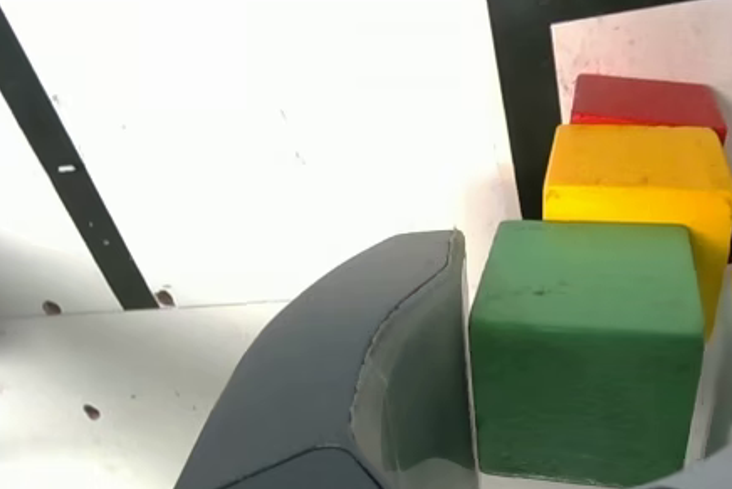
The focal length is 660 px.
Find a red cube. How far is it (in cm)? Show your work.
Position in the image: (648, 99)
Opposite edges: (575, 94), (725, 116)
Apparent span = sqrt((725 - 575)^2 + (116 - 94)^2) = 152 px
Physical span: about 4.1 cm
Depth = focal length * physical span / apparent span = 660 * 4.1 / 152 = 17.8 cm
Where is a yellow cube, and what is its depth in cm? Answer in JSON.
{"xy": [637, 180], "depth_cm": 13.9}
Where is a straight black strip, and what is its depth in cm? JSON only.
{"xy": [42, 131], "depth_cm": 25.5}
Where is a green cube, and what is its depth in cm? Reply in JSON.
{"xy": [588, 350], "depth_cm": 11.3}
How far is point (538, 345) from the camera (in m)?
0.114
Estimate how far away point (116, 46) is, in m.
0.229
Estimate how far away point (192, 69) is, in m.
0.229
